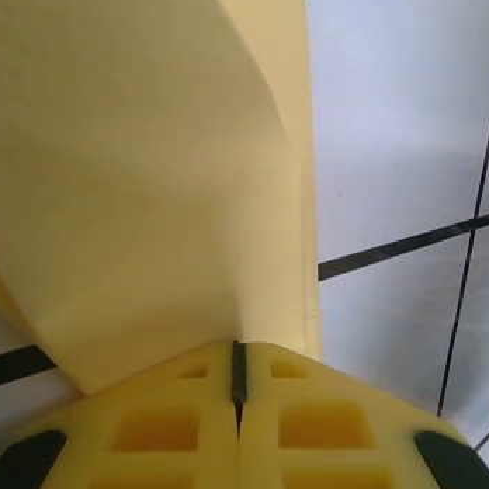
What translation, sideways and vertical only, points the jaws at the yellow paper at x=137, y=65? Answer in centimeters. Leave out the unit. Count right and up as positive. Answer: -1.3, 5.2
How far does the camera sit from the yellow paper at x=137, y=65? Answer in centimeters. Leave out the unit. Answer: 7.1
